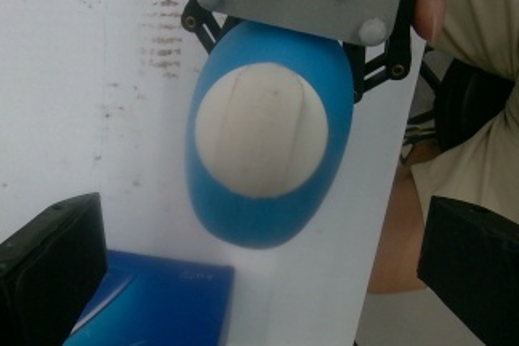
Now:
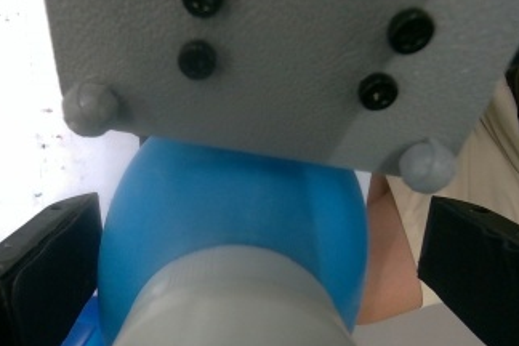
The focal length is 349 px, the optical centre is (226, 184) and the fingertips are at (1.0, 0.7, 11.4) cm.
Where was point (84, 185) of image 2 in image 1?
[138, 151]
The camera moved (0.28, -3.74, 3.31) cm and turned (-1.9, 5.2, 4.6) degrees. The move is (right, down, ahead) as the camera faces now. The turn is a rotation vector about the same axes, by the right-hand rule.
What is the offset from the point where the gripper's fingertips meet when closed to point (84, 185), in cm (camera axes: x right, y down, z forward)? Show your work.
Match in image 1: (138, 151)
Lens distortion: small
Without the rotation = (138, 151) rotated by (1.9, -5.2, -4.6) degrees = (100, 147)
Parallax in y = 147 - 185 = -38 px
Pixels from centre = 147 - 184 = -37 px
Depth = (focal length * move down - pixels from centre * move ahead) / parallax = (349 * (-3.74) - (-37) * 3.31) / (-38) = (-1305.26 - (-122.47)) / (-38) = -1182.79 / (-38) = 31.1 cm
Right of the camera = (x - centre x) * depth / focal length = (84 - 226) * 31.1 / 349 = -12.7 cm
Down from the camera = (y - centre y) * depth / focal length = (185 - 184) * 31.1 / 349 = 0.1 cm
Offset = (right, down, depth) - fingertips = (-12.7, 0.1, 31.1) - (1.0, 0.7, 11.4) = (-13.7, -0.6, 19.7) cm
Between the fingers? no
